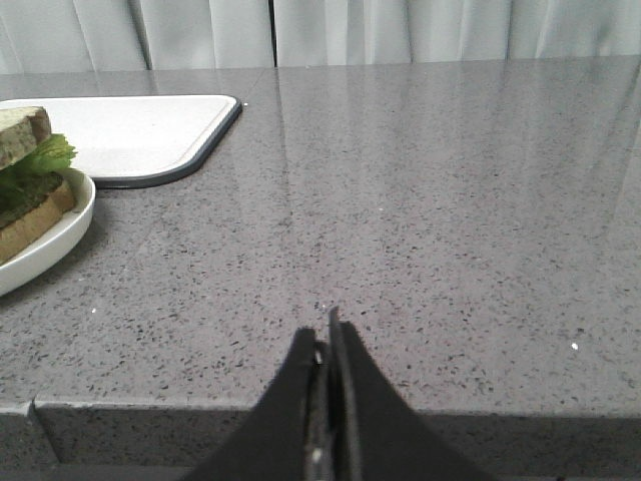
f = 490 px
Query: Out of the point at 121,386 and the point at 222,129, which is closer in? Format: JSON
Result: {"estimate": "point at 121,386"}
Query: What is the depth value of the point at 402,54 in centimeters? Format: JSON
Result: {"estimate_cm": 72.4}
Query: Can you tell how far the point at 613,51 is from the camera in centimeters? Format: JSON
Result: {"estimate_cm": 70.7}
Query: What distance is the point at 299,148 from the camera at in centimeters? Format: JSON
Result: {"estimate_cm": 43.7}
